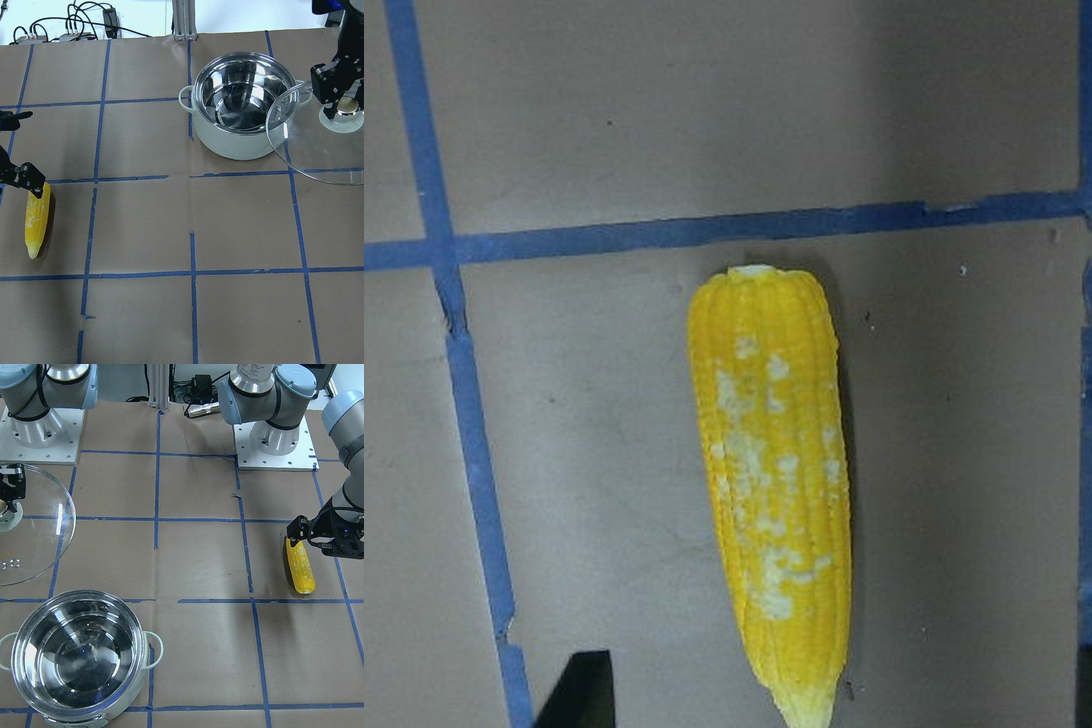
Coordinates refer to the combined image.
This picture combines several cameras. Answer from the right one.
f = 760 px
the corn located at (768, 492) position wrt fingertips: Left: 1 in, up: 1 in, forward: 3 in.
